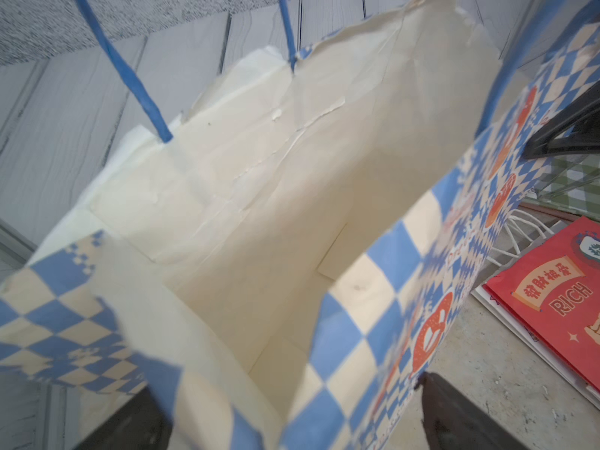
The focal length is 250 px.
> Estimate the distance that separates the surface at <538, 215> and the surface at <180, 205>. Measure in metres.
0.536 m
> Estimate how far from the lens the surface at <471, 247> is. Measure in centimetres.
15.3 cm
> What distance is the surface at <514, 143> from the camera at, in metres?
0.136 m
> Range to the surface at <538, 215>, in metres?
0.423 m
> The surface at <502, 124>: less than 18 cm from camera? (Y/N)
Y
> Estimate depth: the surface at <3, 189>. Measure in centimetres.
29.6 cm
